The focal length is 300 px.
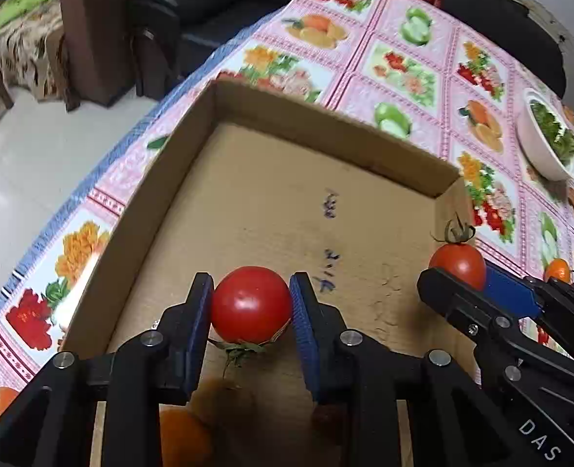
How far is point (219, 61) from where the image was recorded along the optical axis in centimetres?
25.7

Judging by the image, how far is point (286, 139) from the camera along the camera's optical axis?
0.712 ft

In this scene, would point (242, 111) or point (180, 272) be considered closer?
point (180, 272)

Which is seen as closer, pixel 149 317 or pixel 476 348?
pixel 476 348

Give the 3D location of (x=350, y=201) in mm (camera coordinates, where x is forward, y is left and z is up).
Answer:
(207, -45, 22)

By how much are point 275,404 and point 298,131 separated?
17.8 cm

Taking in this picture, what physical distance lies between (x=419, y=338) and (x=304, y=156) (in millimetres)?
151

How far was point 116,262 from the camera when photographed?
13.0cm

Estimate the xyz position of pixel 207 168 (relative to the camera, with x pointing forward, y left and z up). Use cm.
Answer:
(19.2, 5.3, 4.3)

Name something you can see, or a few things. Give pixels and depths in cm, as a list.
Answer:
- shallow cardboard box (313,123): 20.0 cm
- brownish fruit (229,400): 11.9 cm
- red tomato (251,304): 10.3 cm

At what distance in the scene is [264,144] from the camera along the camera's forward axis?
0.694ft

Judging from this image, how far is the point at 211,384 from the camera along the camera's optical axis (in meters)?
0.123

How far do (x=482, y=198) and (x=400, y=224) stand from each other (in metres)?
0.122

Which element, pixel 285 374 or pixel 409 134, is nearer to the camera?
pixel 285 374

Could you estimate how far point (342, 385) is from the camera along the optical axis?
0.070 m

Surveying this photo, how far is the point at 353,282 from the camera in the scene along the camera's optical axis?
181 millimetres

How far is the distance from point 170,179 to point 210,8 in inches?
44.36

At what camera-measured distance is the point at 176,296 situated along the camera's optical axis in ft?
0.504
